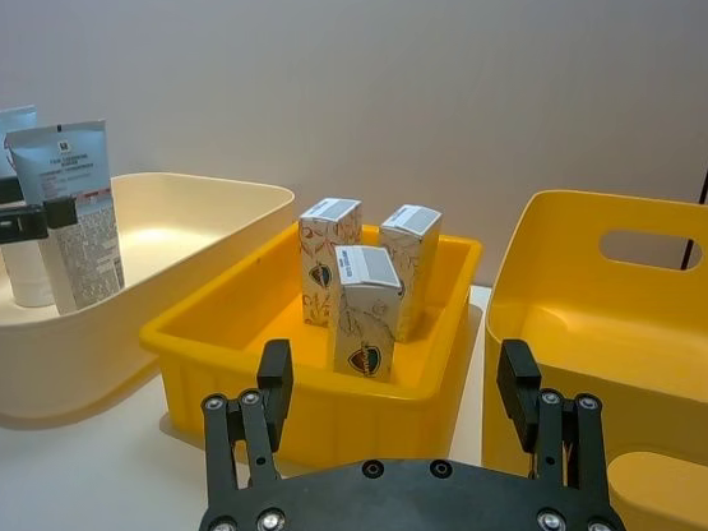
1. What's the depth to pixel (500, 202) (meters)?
Roughly 0.494 m.
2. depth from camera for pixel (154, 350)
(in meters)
Roughly 0.291 m.
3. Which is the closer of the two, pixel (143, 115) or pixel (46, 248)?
Pixel (46, 248).
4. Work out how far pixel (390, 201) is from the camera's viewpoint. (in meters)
Roughly 0.540 m.
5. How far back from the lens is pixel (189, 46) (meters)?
Roughly 0.562 m.
